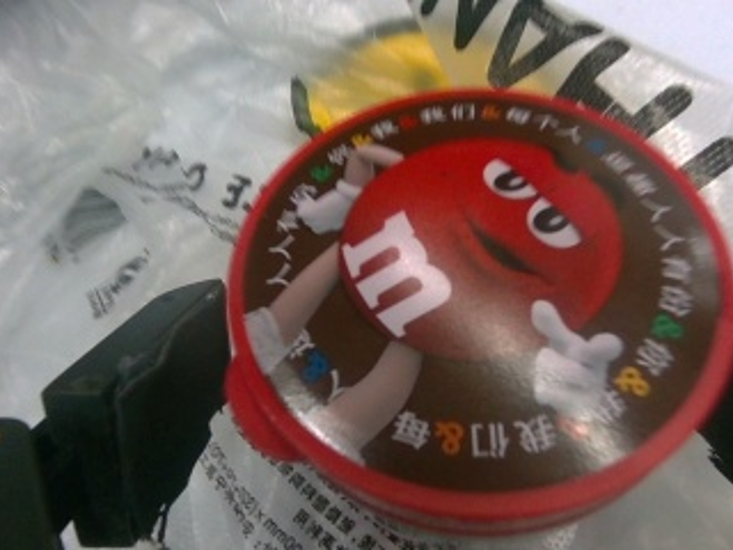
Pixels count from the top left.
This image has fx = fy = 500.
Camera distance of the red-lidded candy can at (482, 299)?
6 centimetres
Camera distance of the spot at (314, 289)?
6 centimetres
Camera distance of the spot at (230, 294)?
7 centimetres
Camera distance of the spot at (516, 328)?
5 centimetres
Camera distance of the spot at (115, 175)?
18 centimetres
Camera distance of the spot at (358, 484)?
5 centimetres
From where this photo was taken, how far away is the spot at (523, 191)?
6 centimetres
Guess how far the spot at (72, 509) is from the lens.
6 centimetres
